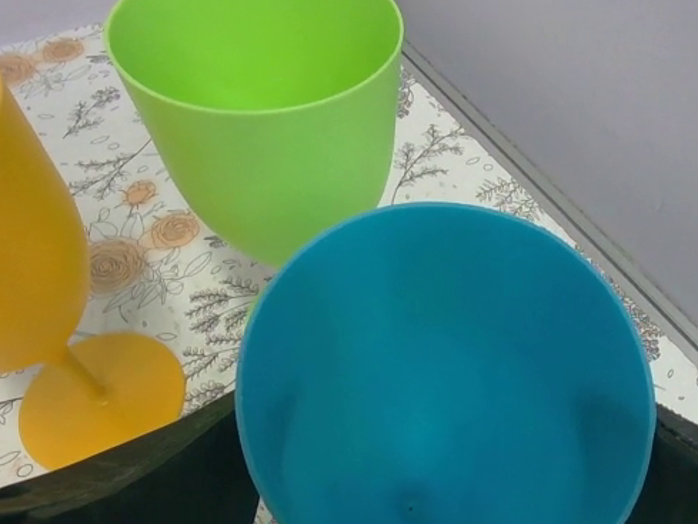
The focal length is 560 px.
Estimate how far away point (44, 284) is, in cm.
16.4
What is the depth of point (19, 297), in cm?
15.8
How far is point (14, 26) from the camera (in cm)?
41.5
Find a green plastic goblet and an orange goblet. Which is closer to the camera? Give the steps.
Green plastic goblet: pixel (260, 79), depth ≈ 20.1 cm
Orange goblet: pixel (104, 390), depth ≈ 27.0 cm
Compare the depths: 20.1 < 27.0
Closer to the camera: green plastic goblet
